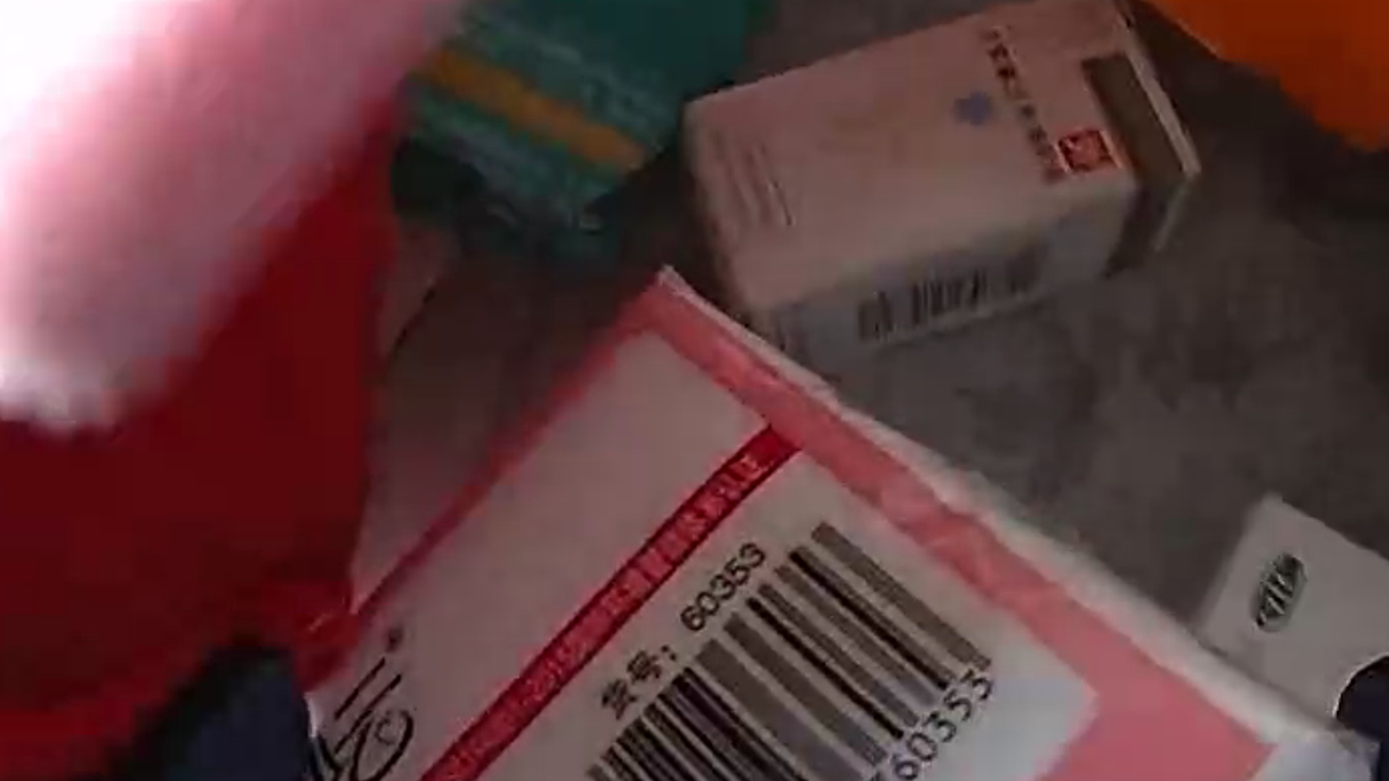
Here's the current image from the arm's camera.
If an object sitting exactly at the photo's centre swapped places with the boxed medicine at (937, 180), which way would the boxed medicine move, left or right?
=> left
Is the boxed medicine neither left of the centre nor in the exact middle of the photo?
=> yes
